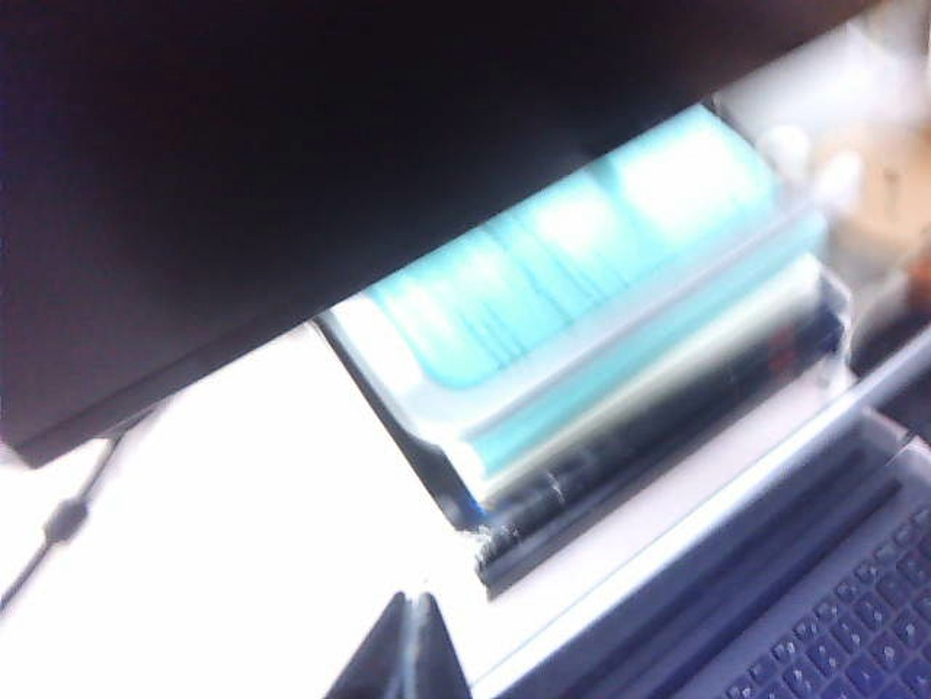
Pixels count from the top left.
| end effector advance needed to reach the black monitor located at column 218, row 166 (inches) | 3 |
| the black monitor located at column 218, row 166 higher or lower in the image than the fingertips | higher |
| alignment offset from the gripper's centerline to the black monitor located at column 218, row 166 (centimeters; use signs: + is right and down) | -5, -4 |
